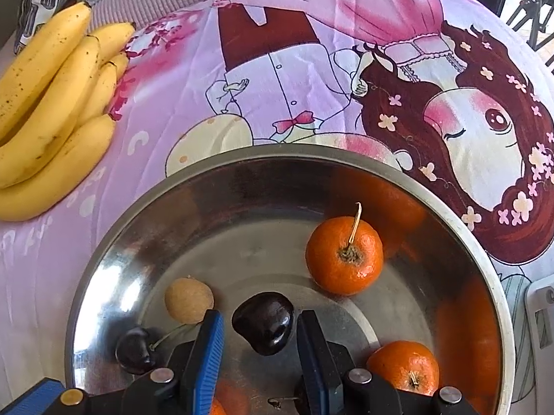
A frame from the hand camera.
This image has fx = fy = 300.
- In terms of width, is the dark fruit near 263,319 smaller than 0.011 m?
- No.
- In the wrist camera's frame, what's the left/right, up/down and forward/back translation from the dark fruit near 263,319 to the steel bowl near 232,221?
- Left 0.016 m, up 0.041 m and forward 0.059 m.
